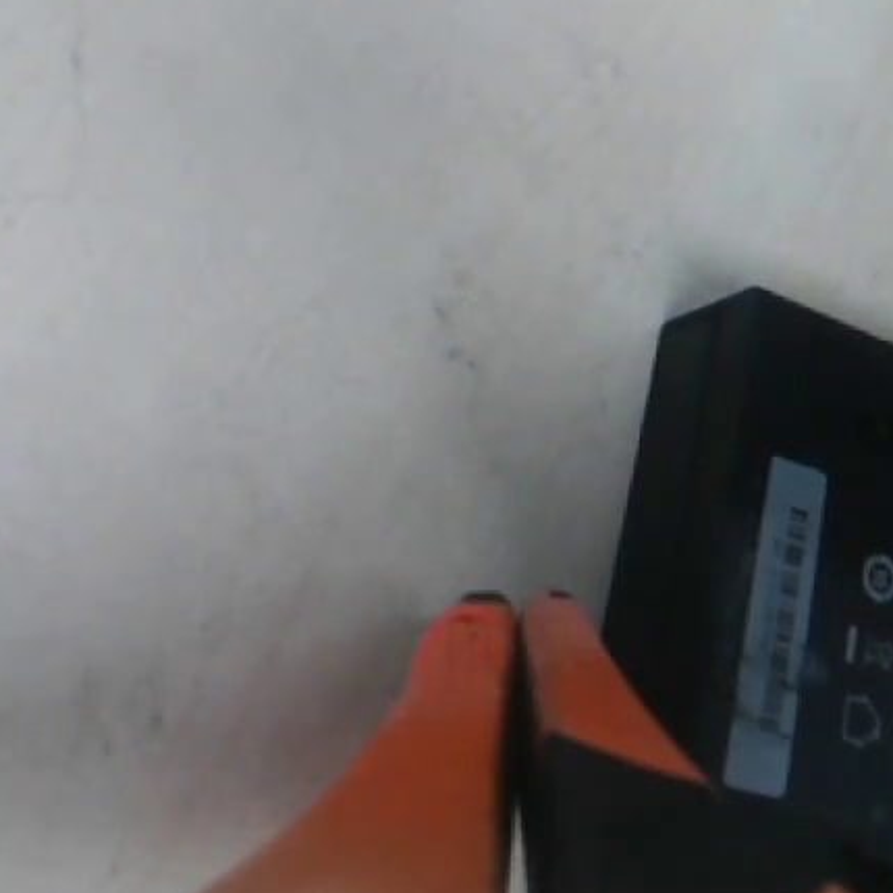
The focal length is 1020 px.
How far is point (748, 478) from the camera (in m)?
0.127
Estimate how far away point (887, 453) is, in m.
0.136
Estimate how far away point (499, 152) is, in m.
0.144
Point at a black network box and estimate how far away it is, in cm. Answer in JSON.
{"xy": [813, 621], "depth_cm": 12.6}
